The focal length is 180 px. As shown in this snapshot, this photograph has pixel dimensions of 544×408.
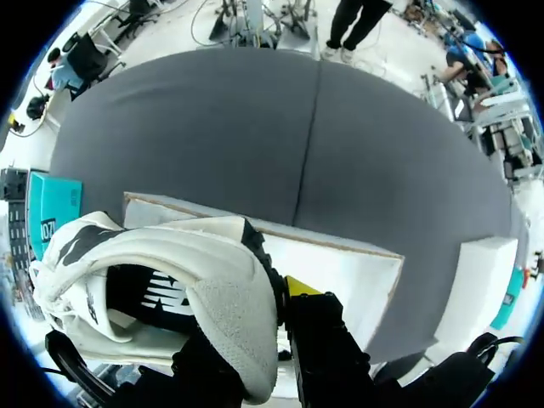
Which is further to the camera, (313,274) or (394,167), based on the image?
(394,167)

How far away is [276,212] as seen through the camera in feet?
0.916

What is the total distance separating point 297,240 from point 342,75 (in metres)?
0.343

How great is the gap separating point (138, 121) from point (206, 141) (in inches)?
8.14

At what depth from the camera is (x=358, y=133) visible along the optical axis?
0.904ft

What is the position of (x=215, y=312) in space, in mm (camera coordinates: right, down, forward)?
(-23, 41, 60)

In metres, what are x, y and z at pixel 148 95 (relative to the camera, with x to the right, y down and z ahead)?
(-0.299, -0.271, 0.285)

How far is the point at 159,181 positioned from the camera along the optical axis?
0.283 meters

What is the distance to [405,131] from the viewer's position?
0.273m

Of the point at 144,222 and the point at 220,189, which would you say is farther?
the point at 220,189

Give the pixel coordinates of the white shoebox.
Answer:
(348,272)

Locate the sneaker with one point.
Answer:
(171, 281)

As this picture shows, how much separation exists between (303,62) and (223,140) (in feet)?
0.788

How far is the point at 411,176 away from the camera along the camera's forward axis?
274 millimetres

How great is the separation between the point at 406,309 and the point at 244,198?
0.425 metres

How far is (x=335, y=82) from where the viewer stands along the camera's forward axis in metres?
0.276

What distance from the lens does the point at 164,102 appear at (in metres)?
0.283

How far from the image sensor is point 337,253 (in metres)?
0.183
